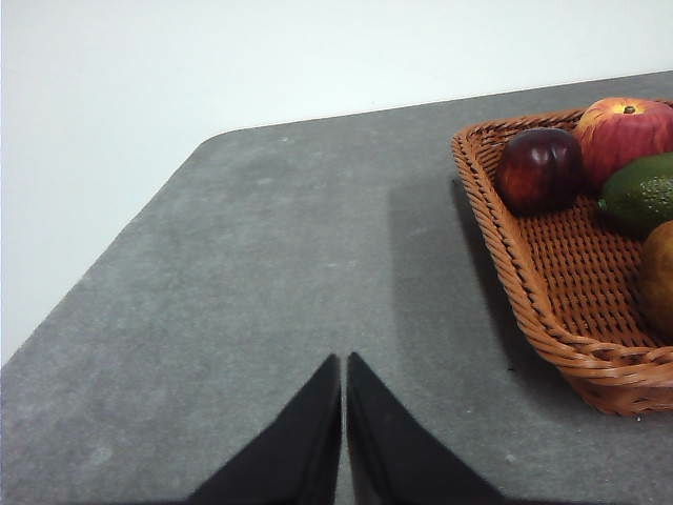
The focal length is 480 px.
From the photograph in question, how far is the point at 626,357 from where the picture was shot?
18.6cm

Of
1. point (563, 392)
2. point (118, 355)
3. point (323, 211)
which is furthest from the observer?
point (323, 211)

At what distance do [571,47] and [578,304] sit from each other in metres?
0.519

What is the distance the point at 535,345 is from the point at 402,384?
89 millimetres

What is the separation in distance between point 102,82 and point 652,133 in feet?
2.328

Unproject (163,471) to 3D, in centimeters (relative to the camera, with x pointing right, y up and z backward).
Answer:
(-9.2, -11.1, -24.5)

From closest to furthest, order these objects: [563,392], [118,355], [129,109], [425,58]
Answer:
[563,392] < [118,355] < [425,58] < [129,109]

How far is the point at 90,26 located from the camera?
0.679 metres

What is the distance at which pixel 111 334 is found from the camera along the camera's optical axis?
349 mm

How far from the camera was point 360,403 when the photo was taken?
95 mm

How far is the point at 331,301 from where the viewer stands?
13.47 inches

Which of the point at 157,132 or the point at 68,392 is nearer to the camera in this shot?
the point at 68,392

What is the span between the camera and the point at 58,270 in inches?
33.81

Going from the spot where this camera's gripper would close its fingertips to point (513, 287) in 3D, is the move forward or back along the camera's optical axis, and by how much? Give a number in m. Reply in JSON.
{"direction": "forward", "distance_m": 0.108}

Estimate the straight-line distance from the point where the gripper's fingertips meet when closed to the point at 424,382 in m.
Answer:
0.156

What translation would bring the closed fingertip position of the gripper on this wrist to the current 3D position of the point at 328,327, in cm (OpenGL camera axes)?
(-1.2, -2.0, -19.5)

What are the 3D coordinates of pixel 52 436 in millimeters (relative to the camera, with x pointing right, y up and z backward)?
(-168, -105, -275)

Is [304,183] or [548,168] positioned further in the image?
[304,183]

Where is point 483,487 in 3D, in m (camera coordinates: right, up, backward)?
(0.020, -0.034, -0.069)

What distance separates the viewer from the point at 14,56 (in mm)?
697

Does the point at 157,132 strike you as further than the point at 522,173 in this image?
Yes

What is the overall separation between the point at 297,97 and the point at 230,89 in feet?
0.323

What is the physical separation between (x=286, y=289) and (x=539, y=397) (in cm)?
19.0

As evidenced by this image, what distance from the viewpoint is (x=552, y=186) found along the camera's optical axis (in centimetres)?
34.7

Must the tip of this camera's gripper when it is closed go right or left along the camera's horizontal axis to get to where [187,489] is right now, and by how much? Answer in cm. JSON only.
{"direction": "left", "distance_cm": 7.7}

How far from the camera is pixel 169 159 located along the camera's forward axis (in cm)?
76.3

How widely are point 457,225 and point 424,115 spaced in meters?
0.322
